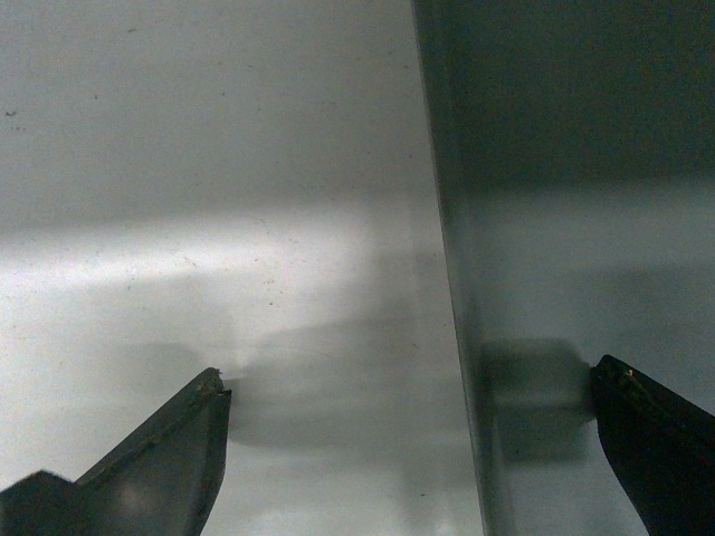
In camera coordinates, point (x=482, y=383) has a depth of 10.6 centimetres.
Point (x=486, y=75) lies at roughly 11.5 centimetres from the camera.
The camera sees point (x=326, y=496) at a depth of 10.7 centimetres.
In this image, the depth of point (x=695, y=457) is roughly 7.5 centimetres.
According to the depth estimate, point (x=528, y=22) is 11.6 centimetres from the camera.
